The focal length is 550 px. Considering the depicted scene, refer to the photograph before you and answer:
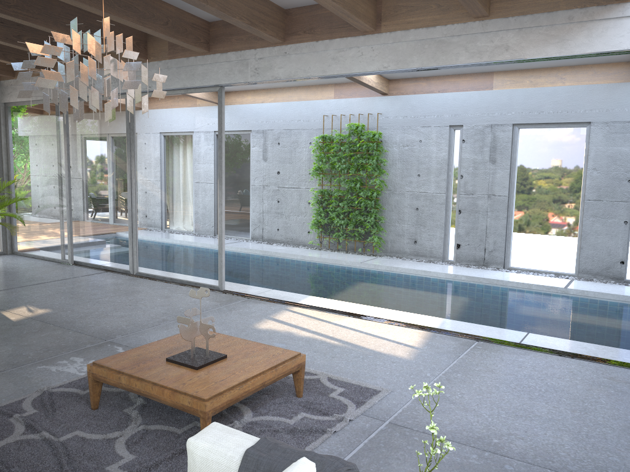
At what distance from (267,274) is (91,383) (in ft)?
17.4

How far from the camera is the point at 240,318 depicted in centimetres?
614

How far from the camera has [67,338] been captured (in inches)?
210

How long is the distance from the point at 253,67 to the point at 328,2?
187cm

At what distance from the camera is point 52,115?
29.7 feet

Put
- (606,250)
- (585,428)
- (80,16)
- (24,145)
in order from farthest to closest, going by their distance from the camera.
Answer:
(24,145)
(606,250)
(80,16)
(585,428)

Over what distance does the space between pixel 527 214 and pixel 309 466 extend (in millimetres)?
8249

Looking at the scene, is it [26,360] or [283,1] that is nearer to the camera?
[26,360]

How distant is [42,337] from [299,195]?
6936 mm

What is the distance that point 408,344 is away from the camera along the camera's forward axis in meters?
5.35

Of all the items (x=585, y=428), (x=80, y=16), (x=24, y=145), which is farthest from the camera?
(x=24, y=145)

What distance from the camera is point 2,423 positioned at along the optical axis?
3564 millimetres

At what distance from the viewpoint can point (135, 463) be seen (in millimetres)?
3115

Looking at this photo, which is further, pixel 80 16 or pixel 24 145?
pixel 24 145

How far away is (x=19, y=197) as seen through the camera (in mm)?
9802

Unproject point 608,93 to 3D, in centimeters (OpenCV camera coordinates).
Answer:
(449, -219, 836)

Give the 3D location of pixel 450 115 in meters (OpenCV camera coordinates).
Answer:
(2.40, -2.15, 9.71)

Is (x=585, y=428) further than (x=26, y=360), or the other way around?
(x=26, y=360)

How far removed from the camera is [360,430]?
141 inches

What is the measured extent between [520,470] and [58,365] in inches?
144

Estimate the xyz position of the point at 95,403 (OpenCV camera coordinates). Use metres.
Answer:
(-1.52, 1.16, 3.77)

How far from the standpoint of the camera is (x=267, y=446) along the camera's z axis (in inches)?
90.9

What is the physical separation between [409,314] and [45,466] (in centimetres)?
432
